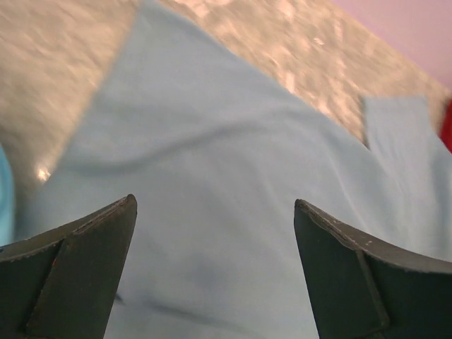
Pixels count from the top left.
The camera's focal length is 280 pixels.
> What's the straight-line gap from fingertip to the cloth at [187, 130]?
It measures 161 millimeters.
